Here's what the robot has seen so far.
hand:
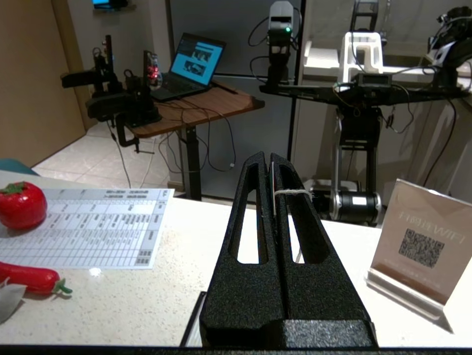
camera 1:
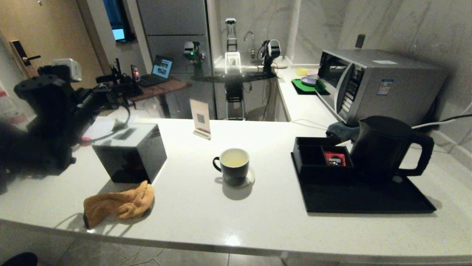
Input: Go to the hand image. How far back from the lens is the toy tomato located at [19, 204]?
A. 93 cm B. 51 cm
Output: B
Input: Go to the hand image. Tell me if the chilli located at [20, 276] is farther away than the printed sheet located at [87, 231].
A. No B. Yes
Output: A
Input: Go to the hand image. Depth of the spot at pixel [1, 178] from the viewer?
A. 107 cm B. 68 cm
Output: B
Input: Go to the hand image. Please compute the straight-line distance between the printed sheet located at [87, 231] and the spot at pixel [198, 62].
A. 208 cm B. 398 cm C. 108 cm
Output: C
